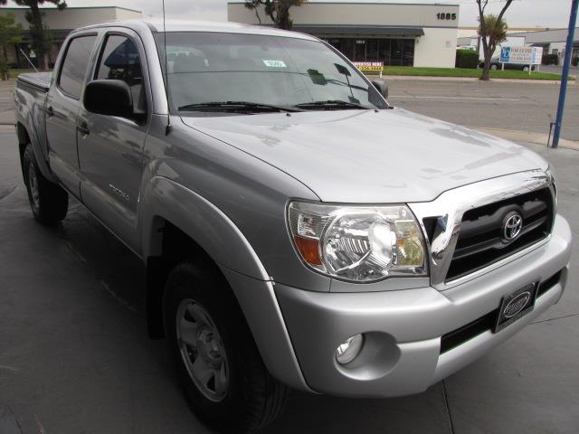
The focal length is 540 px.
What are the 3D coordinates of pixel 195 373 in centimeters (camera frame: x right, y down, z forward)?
(-43, 73, 250)

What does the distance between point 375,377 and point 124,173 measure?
5.82 feet

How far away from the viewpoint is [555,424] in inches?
99.8

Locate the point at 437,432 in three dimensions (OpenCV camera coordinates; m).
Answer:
(0.68, 0.99, 2.48)

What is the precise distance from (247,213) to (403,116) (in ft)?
5.41

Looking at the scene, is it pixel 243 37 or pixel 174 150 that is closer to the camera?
pixel 174 150

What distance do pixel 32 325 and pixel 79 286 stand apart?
594 mm

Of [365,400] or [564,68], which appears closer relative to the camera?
[365,400]

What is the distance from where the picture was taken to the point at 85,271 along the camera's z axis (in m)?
4.18

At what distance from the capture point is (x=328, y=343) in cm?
178

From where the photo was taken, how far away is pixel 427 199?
1903 millimetres

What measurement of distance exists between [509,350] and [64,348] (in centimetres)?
260

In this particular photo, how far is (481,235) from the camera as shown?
82.9 inches

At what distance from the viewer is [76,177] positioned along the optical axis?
373cm

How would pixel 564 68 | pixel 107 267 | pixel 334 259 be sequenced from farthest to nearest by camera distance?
pixel 564 68, pixel 107 267, pixel 334 259

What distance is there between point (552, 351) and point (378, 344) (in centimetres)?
183

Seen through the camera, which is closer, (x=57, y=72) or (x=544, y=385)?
(x=544, y=385)

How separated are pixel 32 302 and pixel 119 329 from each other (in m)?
0.78

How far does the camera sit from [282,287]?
185cm

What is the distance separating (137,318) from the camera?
3461 millimetres

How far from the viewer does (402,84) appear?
24.7m

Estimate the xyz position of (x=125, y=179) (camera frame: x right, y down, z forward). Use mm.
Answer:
(-887, -203, 2908)

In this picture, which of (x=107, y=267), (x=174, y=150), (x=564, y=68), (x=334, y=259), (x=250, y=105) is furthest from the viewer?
(x=564, y=68)
